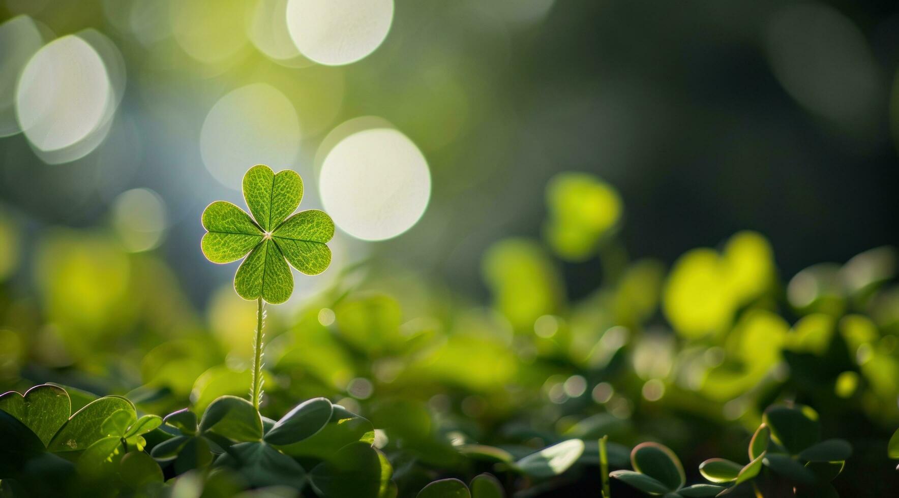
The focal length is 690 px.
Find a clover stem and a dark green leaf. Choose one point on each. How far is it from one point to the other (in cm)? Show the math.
Clover stem: at (258, 356), depth ≈ 13.1 cm
Dark green leaf: at (333, 436), depth ≈ 13.6 cm
Difference in the image plane ≈ 2.1 cm
Depth difference = 13.6 − 13.1 = 0.5 cm
Total distance = √(difference in the image plane² + depth difference²) = √(2.1² + 0.5²) = 2.2 cm
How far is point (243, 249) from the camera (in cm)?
13.9
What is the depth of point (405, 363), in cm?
20.0
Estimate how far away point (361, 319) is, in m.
0.187
